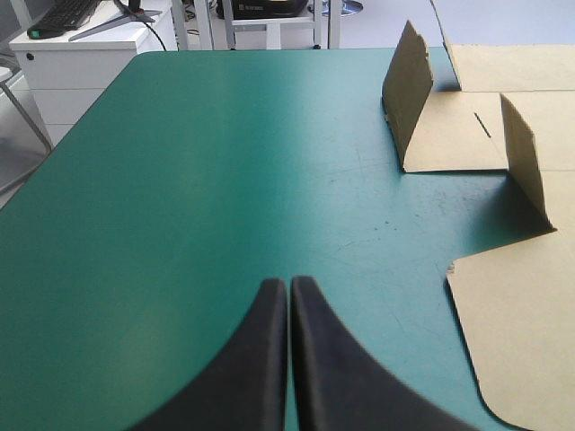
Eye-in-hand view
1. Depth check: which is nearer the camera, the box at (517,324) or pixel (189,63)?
box at (517,324)
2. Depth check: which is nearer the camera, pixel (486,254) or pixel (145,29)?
pixel (486,254)
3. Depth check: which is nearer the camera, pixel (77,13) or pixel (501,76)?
pixel (501,76)
